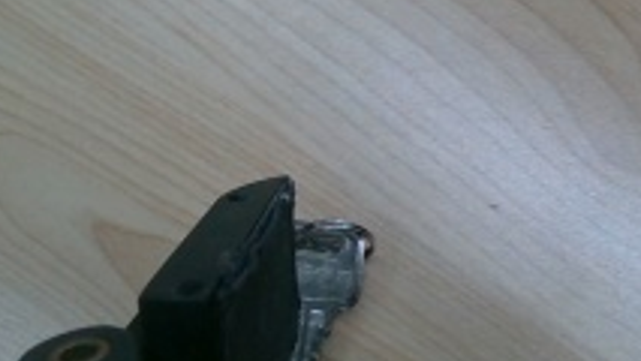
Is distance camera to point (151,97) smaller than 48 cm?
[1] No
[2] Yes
[2]
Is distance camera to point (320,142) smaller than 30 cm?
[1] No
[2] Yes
[2]
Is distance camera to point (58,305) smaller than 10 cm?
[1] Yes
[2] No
[2]
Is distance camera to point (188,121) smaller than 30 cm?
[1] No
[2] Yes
[2]
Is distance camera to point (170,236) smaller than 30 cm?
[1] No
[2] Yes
[2]
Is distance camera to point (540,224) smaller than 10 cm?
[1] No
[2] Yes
[1]
